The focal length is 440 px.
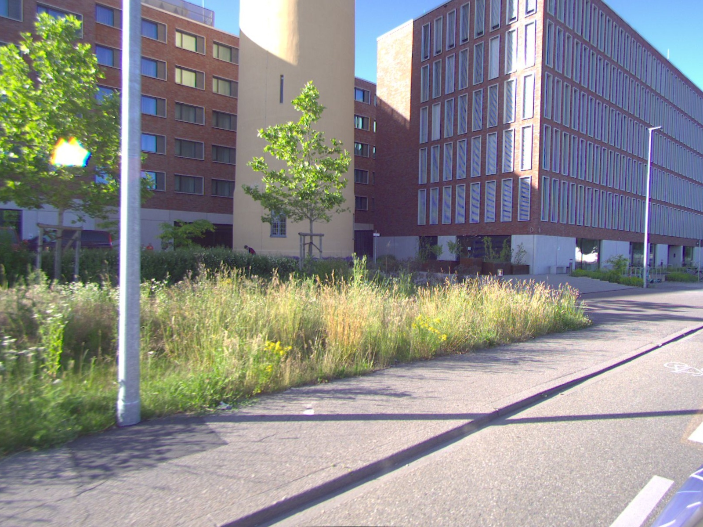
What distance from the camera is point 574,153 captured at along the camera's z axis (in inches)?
1245

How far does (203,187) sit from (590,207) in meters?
32.5

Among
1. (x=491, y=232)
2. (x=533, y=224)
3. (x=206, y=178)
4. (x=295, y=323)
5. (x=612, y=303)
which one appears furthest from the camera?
(x=206, y=178)

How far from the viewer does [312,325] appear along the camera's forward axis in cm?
705

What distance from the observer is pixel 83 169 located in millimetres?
9587

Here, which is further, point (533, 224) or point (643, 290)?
point (533, 224)

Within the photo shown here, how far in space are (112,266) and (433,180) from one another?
28.6 metres

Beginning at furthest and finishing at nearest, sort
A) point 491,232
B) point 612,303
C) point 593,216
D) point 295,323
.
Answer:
point 593,216
point 491,232
point 612,303
point 295,323

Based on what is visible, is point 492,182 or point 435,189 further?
point 435,189

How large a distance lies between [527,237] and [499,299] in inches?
959

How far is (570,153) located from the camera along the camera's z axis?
31317 millimetres

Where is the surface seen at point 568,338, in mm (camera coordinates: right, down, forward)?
(4172, 1380, 8352)

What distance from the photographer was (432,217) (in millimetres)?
36399

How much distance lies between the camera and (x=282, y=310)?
6.15 m

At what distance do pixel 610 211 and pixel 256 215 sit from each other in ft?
93.7

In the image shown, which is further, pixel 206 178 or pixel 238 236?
pixel 206 178

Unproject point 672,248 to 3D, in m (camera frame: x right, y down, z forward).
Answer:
(37.05, -1.68, 50.04)

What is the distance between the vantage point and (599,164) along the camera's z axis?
34.8m

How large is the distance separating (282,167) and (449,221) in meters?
23.3

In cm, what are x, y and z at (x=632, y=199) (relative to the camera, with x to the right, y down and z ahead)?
(2528, -553, 3890)

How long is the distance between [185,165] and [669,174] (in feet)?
157

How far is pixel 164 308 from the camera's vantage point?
6.63m

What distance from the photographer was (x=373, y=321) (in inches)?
270
